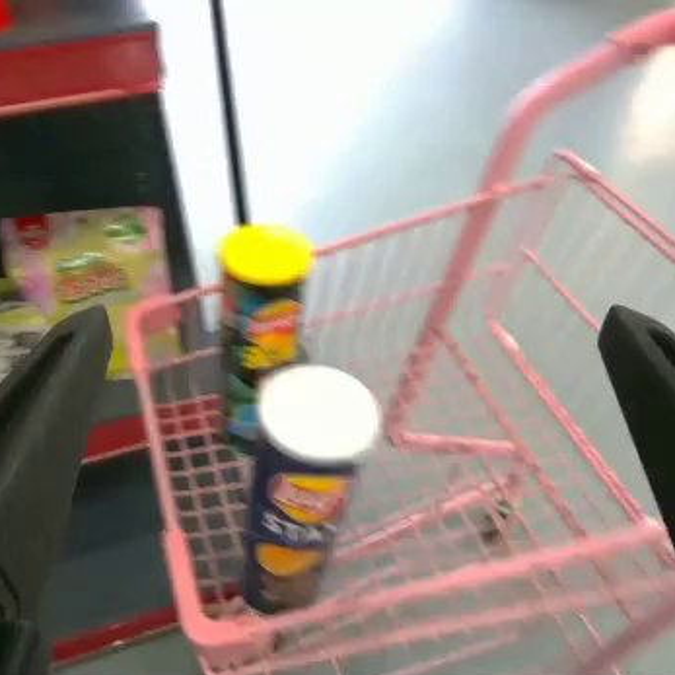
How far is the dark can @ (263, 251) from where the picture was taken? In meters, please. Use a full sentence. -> Along the camera's viewing axis, the dark can @ (263, 251) is 0.461 m out.
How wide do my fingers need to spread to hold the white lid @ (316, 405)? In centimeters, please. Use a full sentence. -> Measured across, the white lid @ (316, 405) comes to 6.3 cm.
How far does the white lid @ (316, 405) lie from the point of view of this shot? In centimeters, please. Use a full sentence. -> Relative to the camera, the white lid @ (316, 405) sits at a depth of 34.5 cm.
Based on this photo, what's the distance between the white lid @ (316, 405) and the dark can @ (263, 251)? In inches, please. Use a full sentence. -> The white lid @ (316, 405) and the dark can @ (263, 251) are 6.2 in apart.
